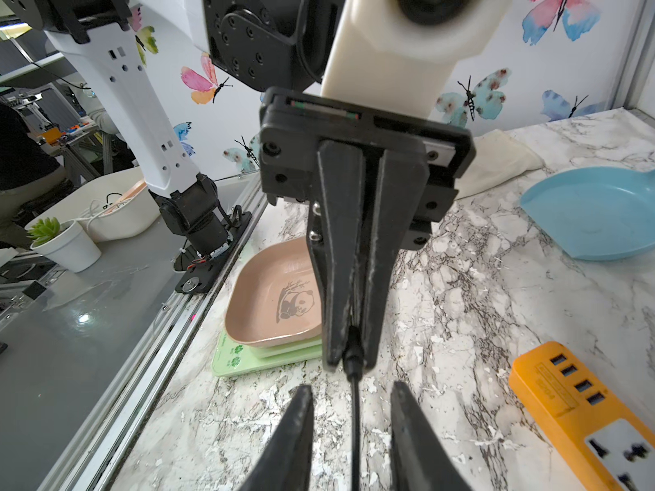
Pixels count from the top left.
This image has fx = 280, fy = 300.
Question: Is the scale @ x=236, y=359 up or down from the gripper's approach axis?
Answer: Down

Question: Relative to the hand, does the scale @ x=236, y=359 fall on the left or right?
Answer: Left

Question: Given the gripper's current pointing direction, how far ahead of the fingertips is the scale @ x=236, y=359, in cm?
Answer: 17.2 cm

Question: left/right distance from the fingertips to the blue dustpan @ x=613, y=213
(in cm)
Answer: Right by 33.2 cm

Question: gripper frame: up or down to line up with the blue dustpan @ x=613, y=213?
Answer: Down

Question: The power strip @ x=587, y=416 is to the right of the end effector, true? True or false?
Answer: True

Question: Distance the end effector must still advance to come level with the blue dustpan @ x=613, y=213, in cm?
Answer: 26.2 cm

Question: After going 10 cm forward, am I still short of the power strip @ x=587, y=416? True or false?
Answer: False

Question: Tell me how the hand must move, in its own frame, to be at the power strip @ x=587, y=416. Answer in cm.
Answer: Right by 17.3 cm, then down by 10.4 cm, then forward by 6.4 cm

